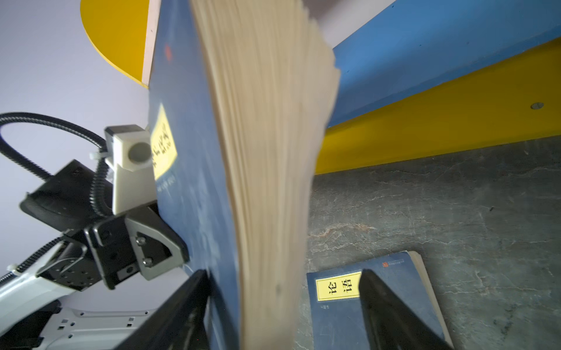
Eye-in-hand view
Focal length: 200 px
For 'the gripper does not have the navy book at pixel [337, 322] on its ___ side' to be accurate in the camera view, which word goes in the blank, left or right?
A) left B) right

A) left

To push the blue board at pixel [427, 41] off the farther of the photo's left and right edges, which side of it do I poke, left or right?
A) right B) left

A) right

